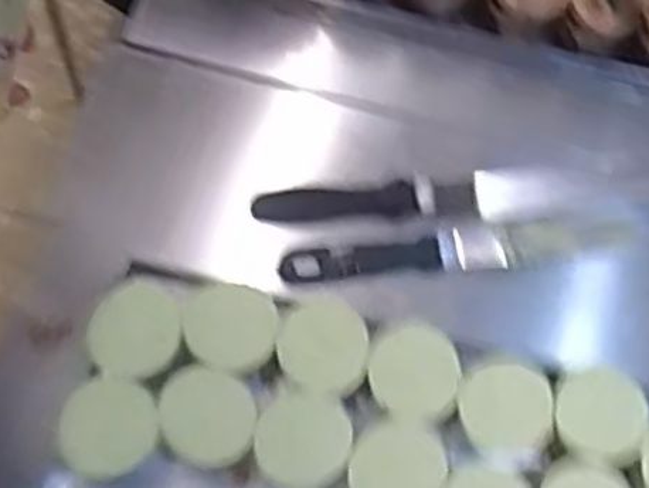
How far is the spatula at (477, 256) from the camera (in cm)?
65.4
